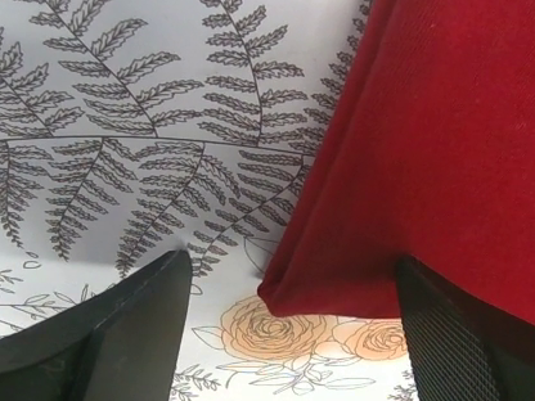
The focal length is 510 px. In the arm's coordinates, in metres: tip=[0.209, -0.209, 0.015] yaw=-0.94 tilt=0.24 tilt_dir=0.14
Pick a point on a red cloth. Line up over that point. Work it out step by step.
Red cloth: pixel (518, 143)
Going straight down, the gripper lands at: (288, 266)
Error right in the image ≈ 0.057 m
Error up in the image ≈ 0.043 m
Image right, in the arm's axes = (cos(yaw), sin(yaw)) = (cos(-0.94), sin(-0.94)) = (0.590, -0.808)
Image up, in the arm's axes = (-sin(yaw), cos(yaw)) = (0.808, 0.590)
Move = error right · image right + error up · image up = 0.057 · (0.590, -0.808) + 0.043 · (0.808, 0.590) = (0.068, -0.021) m
New position = tip + move = (0.209, -0.209) + (0.068, -0.021) = (0.277, -0.230) m
Distance to move = √(0.068² + (-0.021)²) = 0.071 m
Already lined up (within 0.02 m)? 0.071 ≥ 0.02, so no
